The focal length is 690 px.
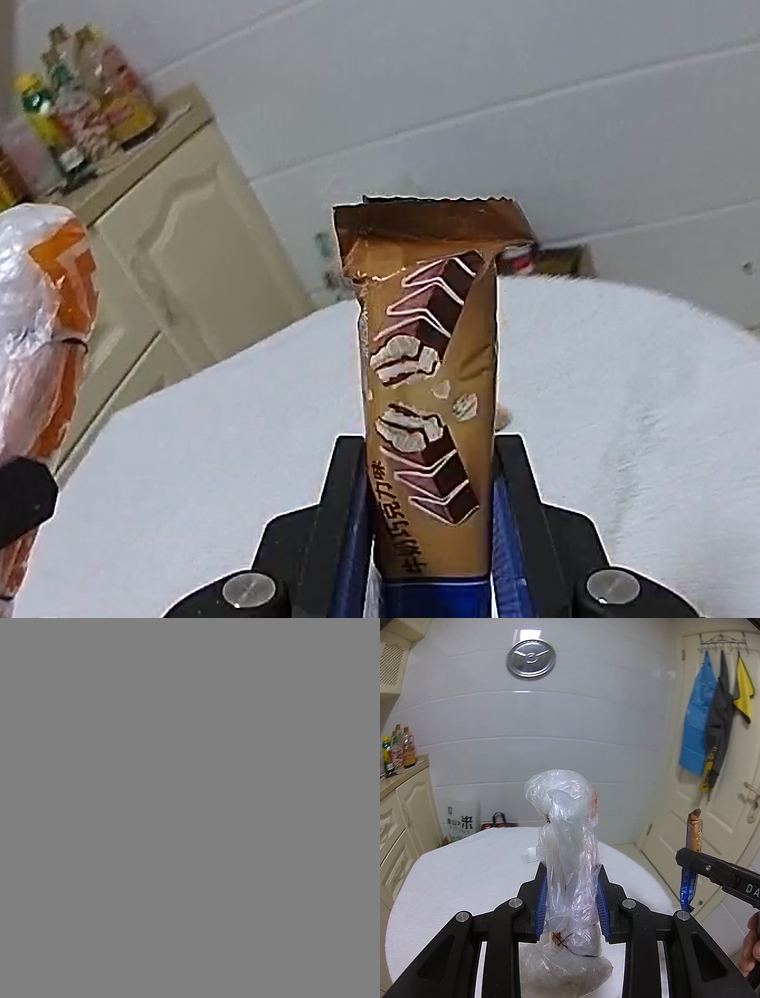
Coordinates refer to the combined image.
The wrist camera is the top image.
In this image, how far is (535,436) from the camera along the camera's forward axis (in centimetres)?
35.1

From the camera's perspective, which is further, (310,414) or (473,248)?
(310,414)

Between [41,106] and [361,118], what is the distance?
0.619 meters

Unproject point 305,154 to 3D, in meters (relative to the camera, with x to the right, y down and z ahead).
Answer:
(-0.144, -0.294, 1.293)

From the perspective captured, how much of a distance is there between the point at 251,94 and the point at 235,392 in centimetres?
88.6

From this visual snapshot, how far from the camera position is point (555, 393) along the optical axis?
370mm

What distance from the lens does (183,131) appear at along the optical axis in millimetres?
1220

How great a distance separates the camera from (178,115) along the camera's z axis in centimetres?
124.4

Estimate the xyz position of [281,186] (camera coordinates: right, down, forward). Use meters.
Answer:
(-0.200, -0.243, 1.361)

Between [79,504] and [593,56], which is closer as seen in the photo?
[79,504]

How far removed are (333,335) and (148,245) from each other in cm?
71.1

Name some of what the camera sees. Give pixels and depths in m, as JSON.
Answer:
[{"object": "brown-and-blue chocolate bar wrapper", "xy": [435, 439], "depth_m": 0.100}]

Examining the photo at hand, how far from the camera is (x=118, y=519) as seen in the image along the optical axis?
442 millimetres

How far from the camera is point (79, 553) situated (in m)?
0.431

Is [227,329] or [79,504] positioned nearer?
[79,504]

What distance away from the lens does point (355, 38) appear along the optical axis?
3.675 feet

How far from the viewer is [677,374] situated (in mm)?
342

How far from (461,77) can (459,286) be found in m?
1.093
